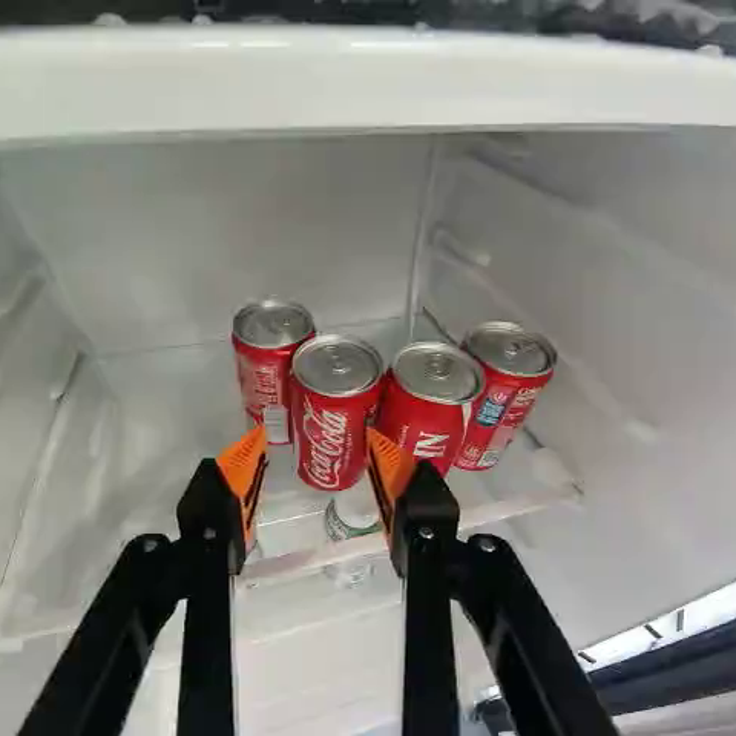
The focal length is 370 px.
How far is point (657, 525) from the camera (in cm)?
22.0
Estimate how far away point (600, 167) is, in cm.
21.3
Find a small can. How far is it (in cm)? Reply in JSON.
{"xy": [519, 359], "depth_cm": 22.4}
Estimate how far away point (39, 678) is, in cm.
24.2
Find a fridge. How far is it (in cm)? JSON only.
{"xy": [51, 207], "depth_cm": 29.9}
